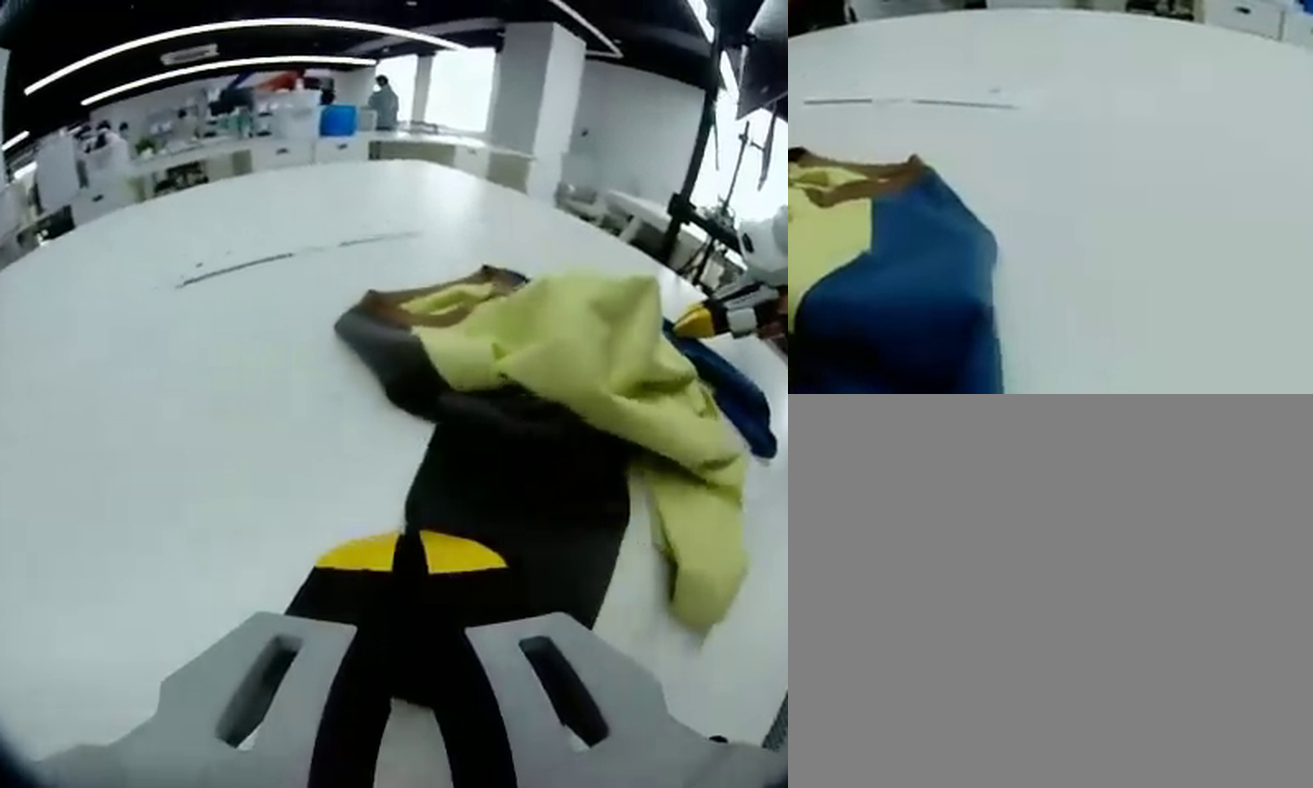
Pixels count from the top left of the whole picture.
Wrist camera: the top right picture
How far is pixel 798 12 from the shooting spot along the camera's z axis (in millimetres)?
1094

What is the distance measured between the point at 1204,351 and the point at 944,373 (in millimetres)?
104

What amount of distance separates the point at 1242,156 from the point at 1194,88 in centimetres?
14.0

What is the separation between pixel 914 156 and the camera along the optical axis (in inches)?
10.61

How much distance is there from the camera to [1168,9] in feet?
14.44

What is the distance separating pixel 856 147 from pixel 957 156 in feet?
0.32

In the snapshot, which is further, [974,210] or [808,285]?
[974,210]

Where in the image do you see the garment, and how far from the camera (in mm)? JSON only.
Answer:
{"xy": [862, 343], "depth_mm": 128}

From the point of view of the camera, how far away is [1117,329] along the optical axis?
0.17 m

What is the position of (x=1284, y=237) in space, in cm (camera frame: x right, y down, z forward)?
(13.6, 1.7, 21.7)

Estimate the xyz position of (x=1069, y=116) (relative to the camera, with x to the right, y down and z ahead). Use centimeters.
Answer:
(1.7, -6.7, 34.4)

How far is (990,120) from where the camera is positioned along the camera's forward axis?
0.34 m

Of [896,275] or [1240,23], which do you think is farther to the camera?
[1240,23]

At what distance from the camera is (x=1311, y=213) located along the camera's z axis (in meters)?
0.24

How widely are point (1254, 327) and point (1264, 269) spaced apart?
0.133 ft

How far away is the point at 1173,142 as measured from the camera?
1.007 ft

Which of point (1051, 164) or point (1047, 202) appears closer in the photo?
point (1047, 202)

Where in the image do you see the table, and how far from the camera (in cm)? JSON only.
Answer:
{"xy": [1262, 263], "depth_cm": 20.0}

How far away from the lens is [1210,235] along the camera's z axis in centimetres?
21.7
